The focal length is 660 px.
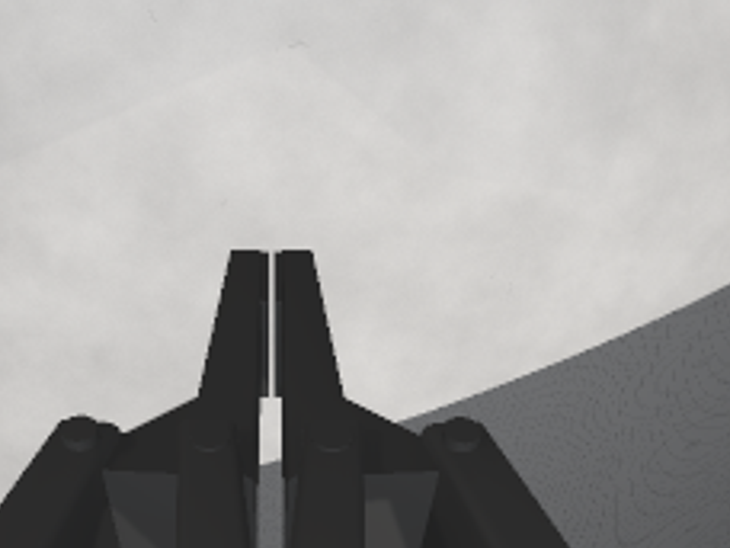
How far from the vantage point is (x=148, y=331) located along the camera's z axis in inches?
11.26

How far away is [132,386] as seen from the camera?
0.30 m

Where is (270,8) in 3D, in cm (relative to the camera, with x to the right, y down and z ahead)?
(-3.3, -9.7, 22.3)

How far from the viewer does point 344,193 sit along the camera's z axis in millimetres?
267

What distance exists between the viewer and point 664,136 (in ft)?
0.91

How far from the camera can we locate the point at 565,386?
1.51 metres

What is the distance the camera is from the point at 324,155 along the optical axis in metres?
0.26

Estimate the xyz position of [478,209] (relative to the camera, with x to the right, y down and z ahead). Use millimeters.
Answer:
(49, -27, 281)

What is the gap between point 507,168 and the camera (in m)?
0.27

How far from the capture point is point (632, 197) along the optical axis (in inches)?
11.48

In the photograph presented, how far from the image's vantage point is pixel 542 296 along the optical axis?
311 millimetres
